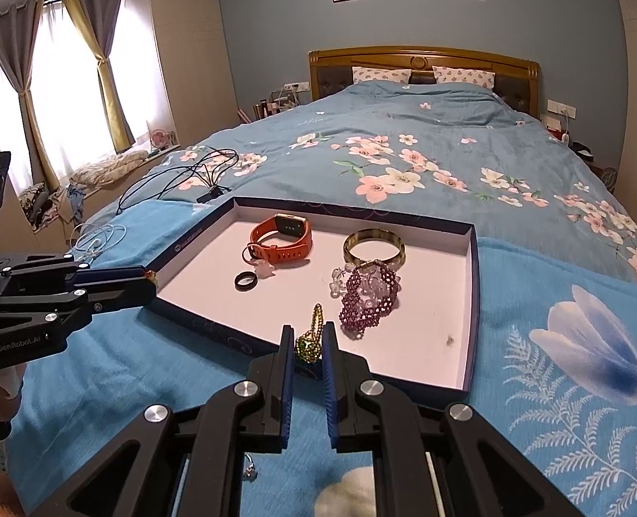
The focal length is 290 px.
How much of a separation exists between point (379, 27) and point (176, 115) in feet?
5.980

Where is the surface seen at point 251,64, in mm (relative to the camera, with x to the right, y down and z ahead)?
(-628, -1882, 2309)

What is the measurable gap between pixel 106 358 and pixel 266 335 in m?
0.159

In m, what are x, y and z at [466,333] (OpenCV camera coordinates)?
(0.109, 0.055, 0.190)

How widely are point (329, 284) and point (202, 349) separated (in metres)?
0.123

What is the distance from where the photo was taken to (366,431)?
0.067 meters

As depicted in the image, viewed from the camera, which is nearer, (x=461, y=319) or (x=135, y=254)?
(x=461, y=319)

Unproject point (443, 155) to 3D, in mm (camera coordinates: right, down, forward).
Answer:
(374, -307, 772)

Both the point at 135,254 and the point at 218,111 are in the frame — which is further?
the point at 218,111

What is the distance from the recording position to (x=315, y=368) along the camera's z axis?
176 mm

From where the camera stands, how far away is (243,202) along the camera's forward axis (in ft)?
1.213

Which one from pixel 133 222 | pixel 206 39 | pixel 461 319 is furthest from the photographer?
pixel 206 39

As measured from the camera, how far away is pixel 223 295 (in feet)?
0.864

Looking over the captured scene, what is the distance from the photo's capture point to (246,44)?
7.171 feet

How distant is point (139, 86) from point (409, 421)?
292.5 centimetres

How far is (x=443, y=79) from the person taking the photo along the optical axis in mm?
1537

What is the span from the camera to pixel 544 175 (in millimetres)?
661

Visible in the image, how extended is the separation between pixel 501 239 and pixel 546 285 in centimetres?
20.3

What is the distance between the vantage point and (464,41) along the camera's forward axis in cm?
144.8

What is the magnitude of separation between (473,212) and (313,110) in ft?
4.251

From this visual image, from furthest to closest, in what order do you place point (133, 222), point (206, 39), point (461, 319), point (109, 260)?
point (206, 39), point (133, 222), point (109, 260), point (461, 319)

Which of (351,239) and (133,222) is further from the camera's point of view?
(133,222)

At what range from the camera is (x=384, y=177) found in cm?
56.0
